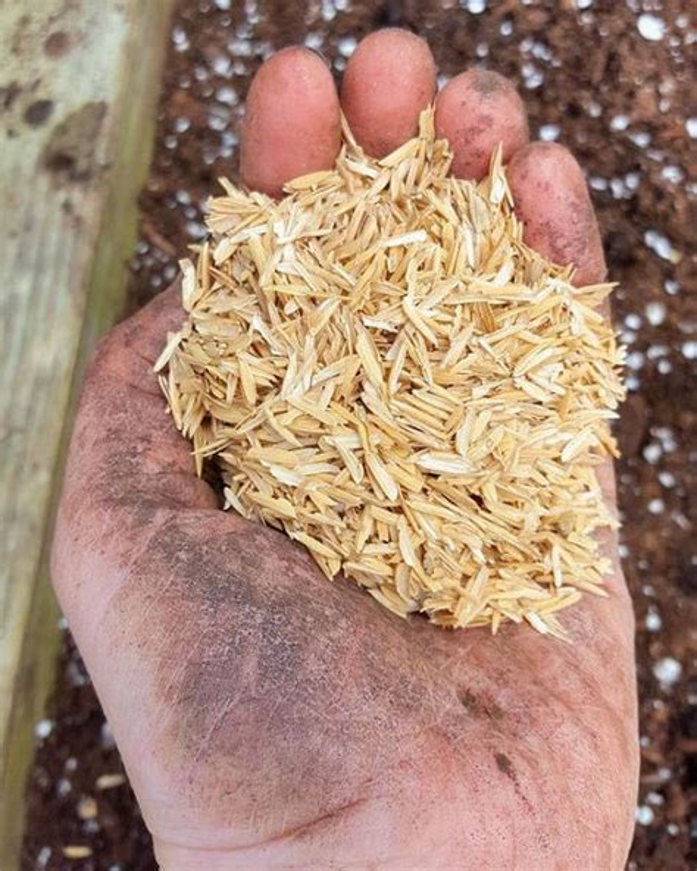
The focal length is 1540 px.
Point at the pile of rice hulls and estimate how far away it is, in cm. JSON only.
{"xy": [403, 384], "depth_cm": 27.4}
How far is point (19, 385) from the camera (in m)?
0.336
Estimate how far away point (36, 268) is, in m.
0.340
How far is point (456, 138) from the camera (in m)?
0.297
